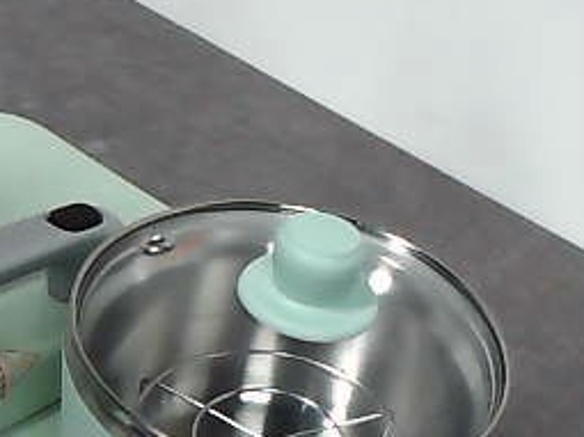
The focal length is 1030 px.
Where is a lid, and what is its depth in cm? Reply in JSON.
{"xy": [282, 355], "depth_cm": 42.6}
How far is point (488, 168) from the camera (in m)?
0.787
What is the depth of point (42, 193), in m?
0.492
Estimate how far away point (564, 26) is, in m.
0.713
